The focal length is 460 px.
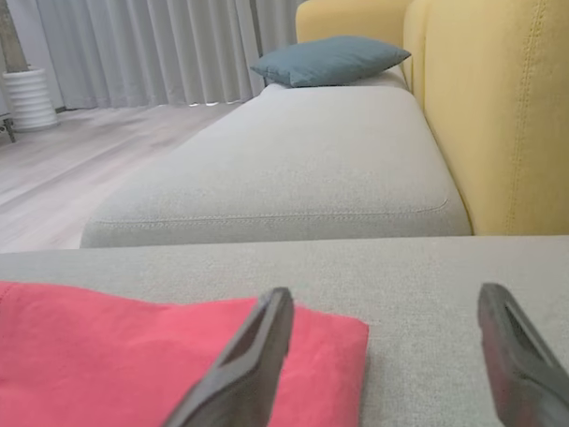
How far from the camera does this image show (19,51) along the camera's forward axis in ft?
11.30

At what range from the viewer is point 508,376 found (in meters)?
0.07

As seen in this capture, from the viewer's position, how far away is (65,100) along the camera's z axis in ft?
13.72

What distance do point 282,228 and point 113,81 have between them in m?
3.81

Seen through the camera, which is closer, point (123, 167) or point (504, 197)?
point (504, 197)

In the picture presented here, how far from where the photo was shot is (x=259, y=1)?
3.66 meters

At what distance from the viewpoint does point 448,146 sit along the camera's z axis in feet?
2.87

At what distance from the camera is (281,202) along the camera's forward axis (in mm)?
652

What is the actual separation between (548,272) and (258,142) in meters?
0.61

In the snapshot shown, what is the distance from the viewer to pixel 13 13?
3660 millimetres

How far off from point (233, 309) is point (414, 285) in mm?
146

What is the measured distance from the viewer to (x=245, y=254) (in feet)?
1.45

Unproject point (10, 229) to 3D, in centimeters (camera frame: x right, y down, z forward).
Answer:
(-87.8, 6.2, 169.1)

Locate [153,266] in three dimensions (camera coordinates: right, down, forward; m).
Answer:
(-0.114, 0.048, 0.435)

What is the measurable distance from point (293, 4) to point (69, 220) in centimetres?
258.0

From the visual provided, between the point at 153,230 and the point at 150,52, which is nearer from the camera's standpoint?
the point at 153,230

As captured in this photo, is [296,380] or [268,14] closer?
[296,380]
